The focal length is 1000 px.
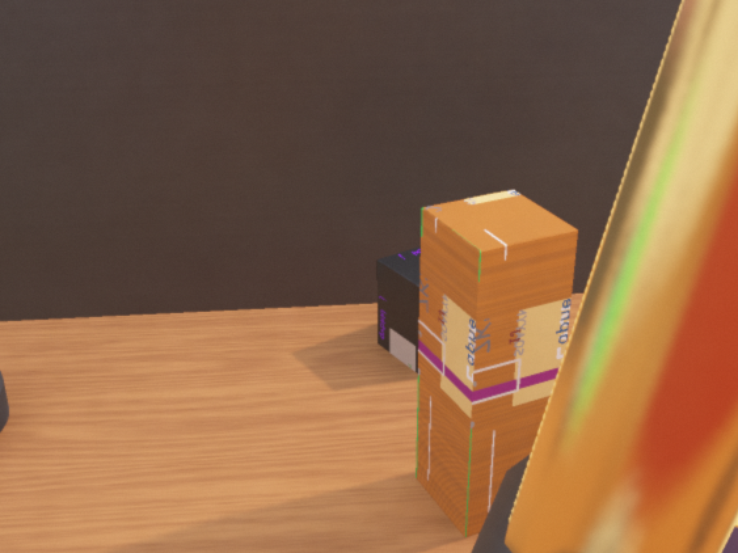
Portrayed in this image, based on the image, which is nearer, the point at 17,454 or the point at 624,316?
the point at 624,316

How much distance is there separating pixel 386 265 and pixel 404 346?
2.66 inches

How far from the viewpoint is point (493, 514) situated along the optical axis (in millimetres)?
465

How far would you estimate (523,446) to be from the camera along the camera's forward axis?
0.62 meters

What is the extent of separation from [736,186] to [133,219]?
0.77m

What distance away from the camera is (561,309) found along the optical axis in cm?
58.7

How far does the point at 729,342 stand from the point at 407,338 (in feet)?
1.61

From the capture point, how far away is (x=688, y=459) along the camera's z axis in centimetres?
34.7

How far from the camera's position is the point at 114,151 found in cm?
95.8

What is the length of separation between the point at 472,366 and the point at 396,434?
173 mm

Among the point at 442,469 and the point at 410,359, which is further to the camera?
the point at 410,359

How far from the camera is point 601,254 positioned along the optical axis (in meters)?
0.35

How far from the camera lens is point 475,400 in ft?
1.93

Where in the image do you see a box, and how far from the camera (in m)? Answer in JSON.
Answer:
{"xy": [486, 343], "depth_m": 0.573}

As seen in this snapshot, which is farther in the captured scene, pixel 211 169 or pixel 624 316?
pixel 211 169

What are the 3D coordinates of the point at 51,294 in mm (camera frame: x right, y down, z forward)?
(-322, 18, 1020)

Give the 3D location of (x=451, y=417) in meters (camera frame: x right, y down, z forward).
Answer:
(0.051, 0.086, 0.616)

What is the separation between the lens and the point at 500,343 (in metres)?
0.58
